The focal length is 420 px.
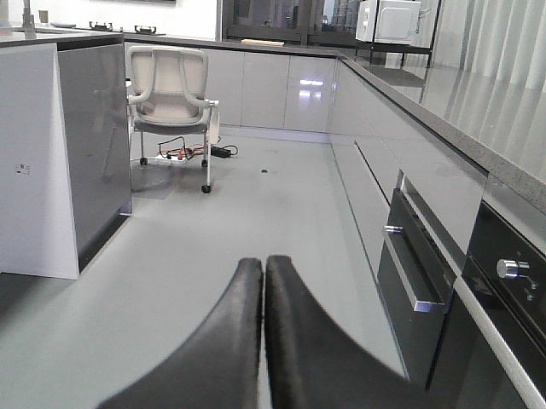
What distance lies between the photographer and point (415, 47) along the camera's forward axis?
2.505 metres

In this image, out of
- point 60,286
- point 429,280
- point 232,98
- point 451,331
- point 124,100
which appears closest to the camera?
point 451,331

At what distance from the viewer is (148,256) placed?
188.4 cm

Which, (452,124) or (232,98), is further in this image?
(232,98)

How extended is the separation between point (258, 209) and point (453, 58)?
158.6 centimetres

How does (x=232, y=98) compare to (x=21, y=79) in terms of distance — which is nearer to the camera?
(x=21, y=79)

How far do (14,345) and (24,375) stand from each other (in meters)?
0.146

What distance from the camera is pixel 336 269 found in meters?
1.873

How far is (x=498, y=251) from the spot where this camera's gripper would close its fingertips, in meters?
0.765

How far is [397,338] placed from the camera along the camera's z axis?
1.345 metres

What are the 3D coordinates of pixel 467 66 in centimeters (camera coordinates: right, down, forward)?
(120.7, -71.2, 249.5)

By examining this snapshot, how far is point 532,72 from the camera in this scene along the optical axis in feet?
5.941

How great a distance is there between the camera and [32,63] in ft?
4.553

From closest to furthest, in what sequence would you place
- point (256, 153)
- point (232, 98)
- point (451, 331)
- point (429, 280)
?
point (451, 331)
point (429, 280)
point (256, 153)
point (232, 98)

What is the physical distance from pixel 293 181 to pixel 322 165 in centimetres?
46.9

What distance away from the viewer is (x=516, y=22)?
198.5cm

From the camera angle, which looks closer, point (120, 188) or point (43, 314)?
point (43, 314)

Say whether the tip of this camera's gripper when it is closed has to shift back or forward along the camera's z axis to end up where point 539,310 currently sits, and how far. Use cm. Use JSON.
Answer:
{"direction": "forward", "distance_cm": 50.8}

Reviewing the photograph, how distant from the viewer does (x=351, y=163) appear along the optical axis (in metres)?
2.470

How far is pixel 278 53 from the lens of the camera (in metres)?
3.634

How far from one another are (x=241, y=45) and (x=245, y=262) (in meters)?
3.751

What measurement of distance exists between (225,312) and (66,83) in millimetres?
1597

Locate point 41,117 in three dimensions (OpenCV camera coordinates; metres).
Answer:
(-0.761, -0.241, 1.463)

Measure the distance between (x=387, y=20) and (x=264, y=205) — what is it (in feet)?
4.320

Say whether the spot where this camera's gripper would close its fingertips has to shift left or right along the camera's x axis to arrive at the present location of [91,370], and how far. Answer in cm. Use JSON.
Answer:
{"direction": "left", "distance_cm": 50.9}

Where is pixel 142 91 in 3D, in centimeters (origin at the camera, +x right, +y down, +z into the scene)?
(-68.1, -54.0, 239.4)

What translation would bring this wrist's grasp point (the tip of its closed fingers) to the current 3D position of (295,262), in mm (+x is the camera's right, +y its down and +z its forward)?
(149, 311, 1787)
